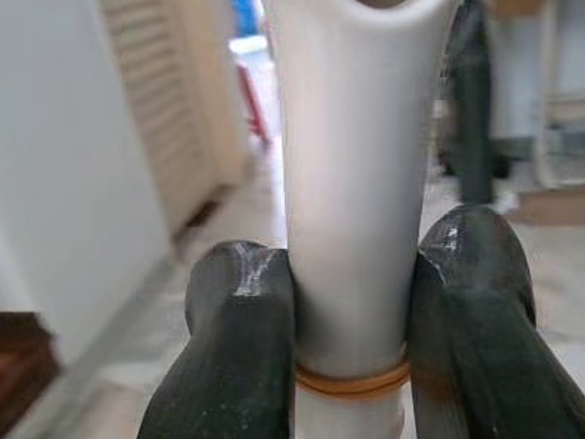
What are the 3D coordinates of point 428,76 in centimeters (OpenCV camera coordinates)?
(1.8, -1.9, 7.9)

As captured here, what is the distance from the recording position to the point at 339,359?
0.093m

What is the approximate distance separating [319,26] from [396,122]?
1.7 cm

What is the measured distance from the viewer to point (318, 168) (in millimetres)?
78

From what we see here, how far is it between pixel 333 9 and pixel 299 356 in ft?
0.182

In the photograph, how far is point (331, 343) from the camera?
0.302 feet

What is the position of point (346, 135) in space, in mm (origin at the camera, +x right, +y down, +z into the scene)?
(7, -11, 75)

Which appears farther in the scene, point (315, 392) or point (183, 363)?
point (315, 392)

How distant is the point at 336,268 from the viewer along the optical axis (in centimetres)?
8.5

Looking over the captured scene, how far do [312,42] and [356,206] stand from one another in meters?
0.023

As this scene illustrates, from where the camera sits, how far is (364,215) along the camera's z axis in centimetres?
8.1

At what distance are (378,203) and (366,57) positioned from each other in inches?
0.83

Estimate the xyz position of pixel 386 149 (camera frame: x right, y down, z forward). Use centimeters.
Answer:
(1.3, -0.9, 7.8)

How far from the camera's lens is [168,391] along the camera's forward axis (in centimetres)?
6.9

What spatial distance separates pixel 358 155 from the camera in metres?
0.077

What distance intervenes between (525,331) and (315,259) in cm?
3.0

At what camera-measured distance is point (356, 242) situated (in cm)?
8.2

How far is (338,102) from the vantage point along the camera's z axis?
72 millimetres
